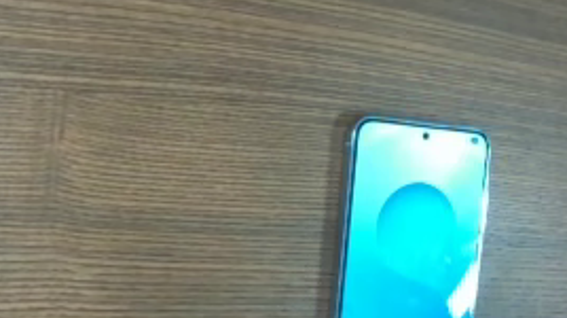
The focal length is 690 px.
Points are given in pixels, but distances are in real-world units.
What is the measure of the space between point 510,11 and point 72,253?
227 mm

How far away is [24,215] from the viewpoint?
0.808 feet

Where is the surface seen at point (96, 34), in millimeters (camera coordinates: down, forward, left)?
(-46, 255, 70)

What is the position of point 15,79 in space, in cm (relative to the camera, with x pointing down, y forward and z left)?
(-2.8, 24.4, 9.6)

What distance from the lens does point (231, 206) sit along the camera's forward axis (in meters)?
0.28

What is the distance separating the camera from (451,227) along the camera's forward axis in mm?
309

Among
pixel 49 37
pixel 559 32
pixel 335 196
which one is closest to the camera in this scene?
pixel 49 37

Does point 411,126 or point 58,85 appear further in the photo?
point 411,126

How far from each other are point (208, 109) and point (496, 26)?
0.15 meters

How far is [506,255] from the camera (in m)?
0.33

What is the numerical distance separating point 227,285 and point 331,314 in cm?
5.0

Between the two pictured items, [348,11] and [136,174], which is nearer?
[136,174]

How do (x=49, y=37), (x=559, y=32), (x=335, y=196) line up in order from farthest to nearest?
(x=559, y=32)
(x=335, y=196)
(x=49, y=37)

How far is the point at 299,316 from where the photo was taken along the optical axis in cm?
29.0

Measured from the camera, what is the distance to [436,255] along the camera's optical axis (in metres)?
0.31

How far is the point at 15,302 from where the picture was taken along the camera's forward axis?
0.25 metres

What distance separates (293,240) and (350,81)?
0.237ft

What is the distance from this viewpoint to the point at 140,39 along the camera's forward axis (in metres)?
0.26

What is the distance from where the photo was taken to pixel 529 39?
0.34m

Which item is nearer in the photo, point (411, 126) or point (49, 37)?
point (49, 37)

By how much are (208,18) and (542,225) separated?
0.636ft

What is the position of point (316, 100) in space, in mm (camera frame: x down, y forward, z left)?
(-24, 291, -14)

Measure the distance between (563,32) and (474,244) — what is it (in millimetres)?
118
